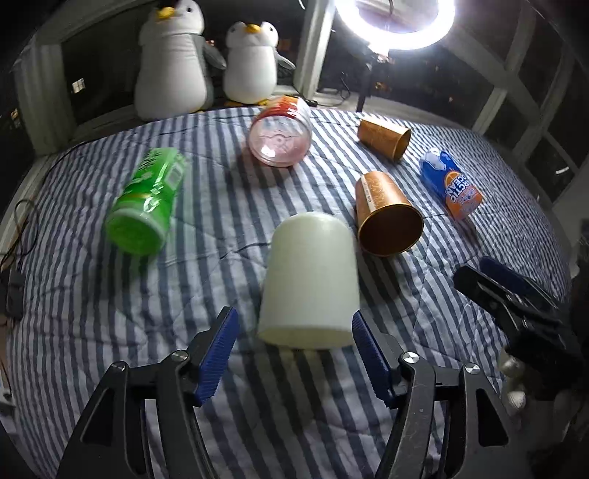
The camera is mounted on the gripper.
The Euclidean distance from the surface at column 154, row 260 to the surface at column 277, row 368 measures 161 mm.
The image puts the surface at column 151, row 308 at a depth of 176 mm.
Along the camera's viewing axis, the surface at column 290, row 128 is 255 mm out.
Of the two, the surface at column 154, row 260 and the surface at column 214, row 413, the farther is the surface at column 154, row 260.
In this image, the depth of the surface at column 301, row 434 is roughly 140 mm.
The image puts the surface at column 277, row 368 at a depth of 170 mm.
